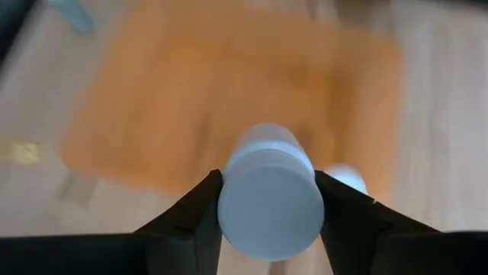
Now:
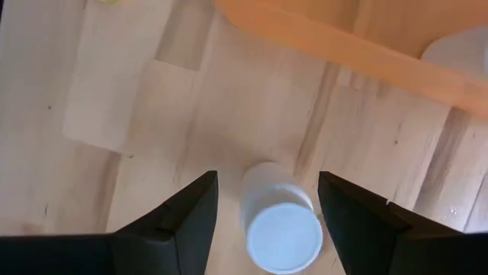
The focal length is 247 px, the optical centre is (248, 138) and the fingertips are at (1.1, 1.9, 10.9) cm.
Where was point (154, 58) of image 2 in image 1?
[58, 199]
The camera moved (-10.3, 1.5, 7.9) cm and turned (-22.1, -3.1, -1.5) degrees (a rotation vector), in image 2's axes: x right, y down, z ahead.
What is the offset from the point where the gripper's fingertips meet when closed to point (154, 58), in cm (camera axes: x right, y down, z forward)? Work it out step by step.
Match in image 1: (58, 199)
Lens distortion: small
Without the rotation = (58, 199) rotated by (22.1, 3.1, 1.5) degrees = (81, 97)
Parallax in x = 81 - 154 = -73 px
Pixels from centre = 81 - 248 = -167 px
Depth = (focal length * move right - pixels from centre * move ahead) / parallax = (247 * (-10.3) - (-167) * 7.9) / (-73) = (-2544.1 - (-1319.3)) / (-73) = -1224.8 / (-73) = 16.8 cm
Right of the camera = (x - centre x) * depth / focal length = (154 - 248) * 16.8 / 247 = -6.4 cm
Down from the camera = (y - centre y) * depth / focal length = (58 - 138) * 16.8 / 247 = -5.4 cm
From the fingertips = (right, down, depth) - fingertips = (-6.4, -5.4, 16.8) - (1.1, 1.9, 10.9) = (-7.5, -7.3, 5.9) cm
Between the fingers? no
